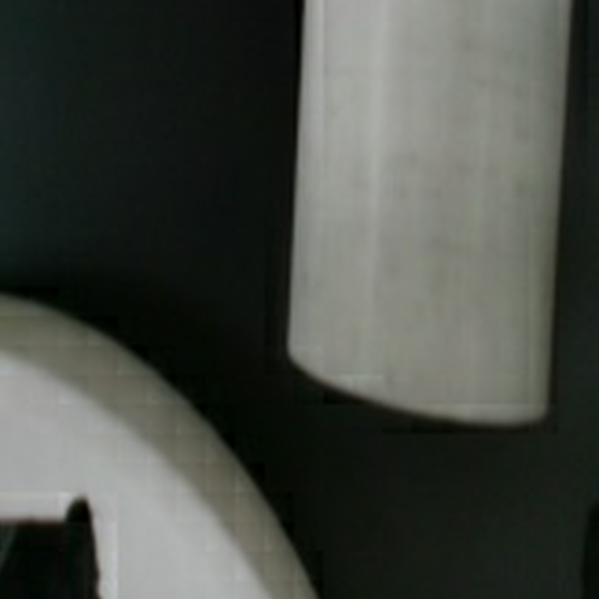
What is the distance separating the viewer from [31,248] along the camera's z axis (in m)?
0.125

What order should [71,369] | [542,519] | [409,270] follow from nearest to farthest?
[409,270], [71,369], [542,519]

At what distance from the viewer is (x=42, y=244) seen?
0.411ft

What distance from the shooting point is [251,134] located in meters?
0.121

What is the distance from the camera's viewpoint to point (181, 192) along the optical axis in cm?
12.3

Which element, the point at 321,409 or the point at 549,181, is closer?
the point at 549,181

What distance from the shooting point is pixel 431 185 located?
76 millimetres

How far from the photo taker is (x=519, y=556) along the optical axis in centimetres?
13.3

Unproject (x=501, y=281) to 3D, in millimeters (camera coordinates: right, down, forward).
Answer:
(27, -1, 78)

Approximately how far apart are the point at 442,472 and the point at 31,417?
0.086 metres

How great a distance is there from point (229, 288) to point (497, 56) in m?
0.067

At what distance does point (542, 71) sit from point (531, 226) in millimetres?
12

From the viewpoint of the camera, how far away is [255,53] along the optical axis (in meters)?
0.118

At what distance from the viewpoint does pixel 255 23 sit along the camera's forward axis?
11.7 cm

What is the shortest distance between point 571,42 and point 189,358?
88 mm

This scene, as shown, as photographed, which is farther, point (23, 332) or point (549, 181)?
point (23, 332)

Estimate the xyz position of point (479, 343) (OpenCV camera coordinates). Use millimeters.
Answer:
(24, 3, 78)

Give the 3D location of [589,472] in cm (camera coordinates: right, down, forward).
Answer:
(6.4, 2.1, 13.0)

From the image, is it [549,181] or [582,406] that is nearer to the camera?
[549,181]

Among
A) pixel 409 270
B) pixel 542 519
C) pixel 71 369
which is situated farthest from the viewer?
pixel 542 519

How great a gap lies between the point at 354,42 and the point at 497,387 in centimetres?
3.3

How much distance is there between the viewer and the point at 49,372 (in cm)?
11.0
